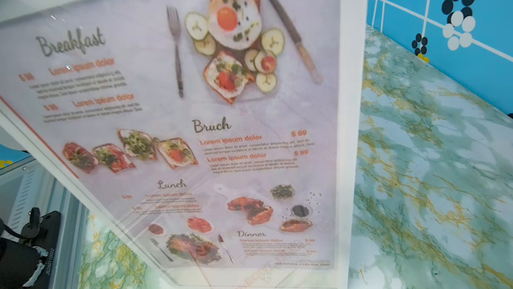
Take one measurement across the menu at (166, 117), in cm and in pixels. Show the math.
True size ≈ 19.2 cm
Endpoints: (16, 116), (338, 119)
Size in the image = √((338 − 16)² + (119 − 116)²) = 322 px
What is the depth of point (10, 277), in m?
0.352
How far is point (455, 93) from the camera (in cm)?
40.1
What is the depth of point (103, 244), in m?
0.392
